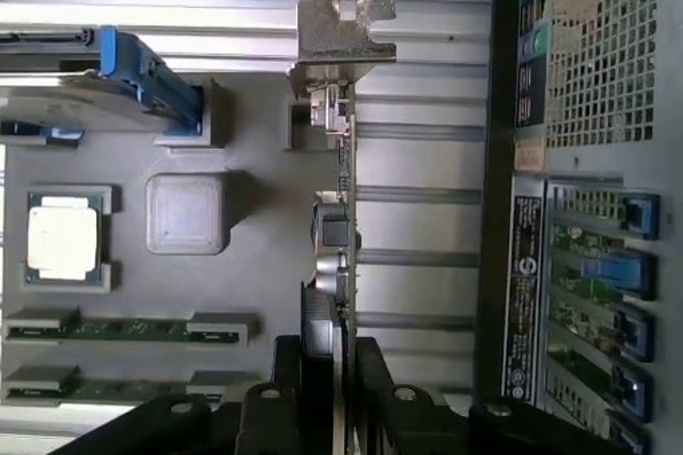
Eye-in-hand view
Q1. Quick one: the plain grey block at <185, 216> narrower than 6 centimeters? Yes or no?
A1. Yes

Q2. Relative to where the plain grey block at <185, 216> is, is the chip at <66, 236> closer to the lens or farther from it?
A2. Farther

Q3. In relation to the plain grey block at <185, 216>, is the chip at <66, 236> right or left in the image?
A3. Left

